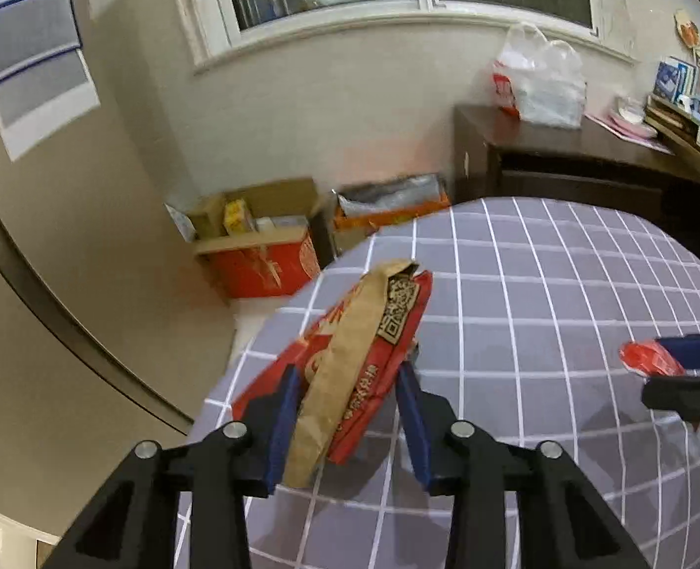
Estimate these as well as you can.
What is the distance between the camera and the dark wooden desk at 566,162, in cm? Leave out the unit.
52.2
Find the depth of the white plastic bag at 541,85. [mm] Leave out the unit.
547
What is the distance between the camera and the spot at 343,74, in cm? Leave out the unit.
79.2
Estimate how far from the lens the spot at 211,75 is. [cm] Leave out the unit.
78.5
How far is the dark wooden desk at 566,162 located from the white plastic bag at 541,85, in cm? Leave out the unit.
24.5
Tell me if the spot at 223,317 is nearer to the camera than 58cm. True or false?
false
